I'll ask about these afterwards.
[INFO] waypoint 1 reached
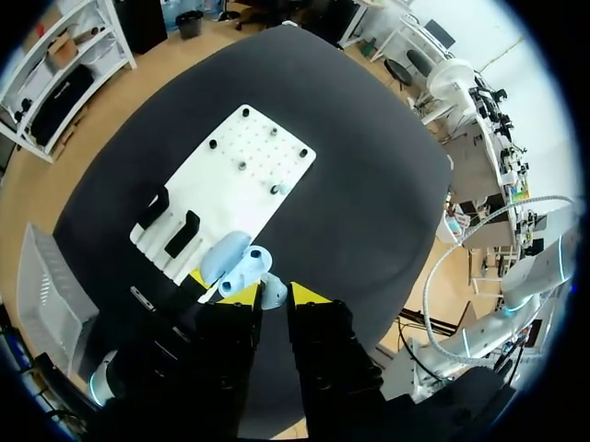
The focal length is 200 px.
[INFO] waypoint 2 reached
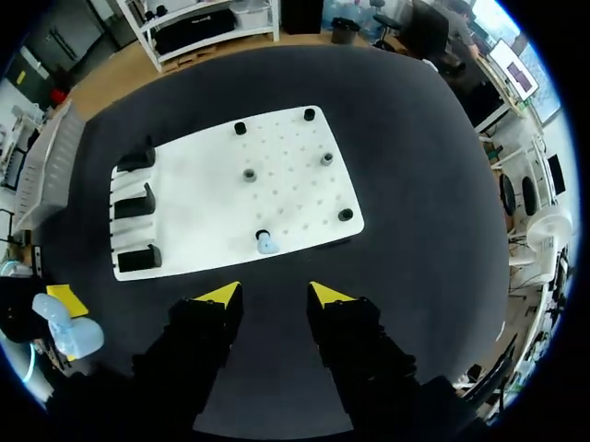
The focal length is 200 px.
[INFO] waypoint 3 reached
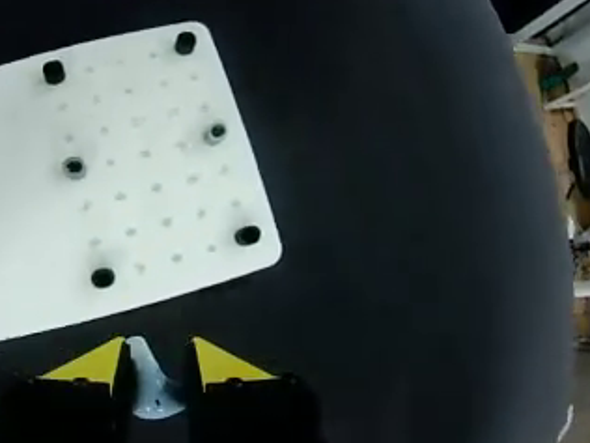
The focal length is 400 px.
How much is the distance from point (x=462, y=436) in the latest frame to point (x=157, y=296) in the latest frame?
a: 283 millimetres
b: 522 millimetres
a: 283 millimetres
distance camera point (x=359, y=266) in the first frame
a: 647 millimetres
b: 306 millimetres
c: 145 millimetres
b: 306 millimetres
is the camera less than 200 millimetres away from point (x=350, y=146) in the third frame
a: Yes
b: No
b: No
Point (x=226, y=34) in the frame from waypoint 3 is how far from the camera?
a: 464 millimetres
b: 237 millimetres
b: 237 millimetres
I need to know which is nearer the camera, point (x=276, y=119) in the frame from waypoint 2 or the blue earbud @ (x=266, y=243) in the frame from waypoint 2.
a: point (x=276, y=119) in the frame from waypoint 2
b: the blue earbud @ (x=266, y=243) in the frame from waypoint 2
b: the blue earbud @ (x=266, y=243) in the frame from waypoint 2
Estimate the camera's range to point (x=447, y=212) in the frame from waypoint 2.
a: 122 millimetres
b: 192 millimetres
b: 192 millimetres
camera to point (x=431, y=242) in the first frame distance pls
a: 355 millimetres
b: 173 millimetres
a: 355 millimetres
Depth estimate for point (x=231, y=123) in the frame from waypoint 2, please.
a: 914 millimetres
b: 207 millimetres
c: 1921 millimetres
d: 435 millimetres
b: 207 millimetres
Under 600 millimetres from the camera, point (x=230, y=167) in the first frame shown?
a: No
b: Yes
b: Yes
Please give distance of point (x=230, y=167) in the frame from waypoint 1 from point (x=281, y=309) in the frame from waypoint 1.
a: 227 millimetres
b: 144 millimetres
a: 227 millimetres
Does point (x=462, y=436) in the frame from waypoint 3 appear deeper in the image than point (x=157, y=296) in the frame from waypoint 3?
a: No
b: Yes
b: Yes
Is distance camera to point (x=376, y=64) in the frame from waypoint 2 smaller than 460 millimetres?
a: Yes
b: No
a: Yes
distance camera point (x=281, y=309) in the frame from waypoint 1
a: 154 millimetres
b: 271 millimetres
b: 271 millimetres
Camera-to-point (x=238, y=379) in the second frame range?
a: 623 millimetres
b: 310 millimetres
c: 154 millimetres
c: 154 millimetres
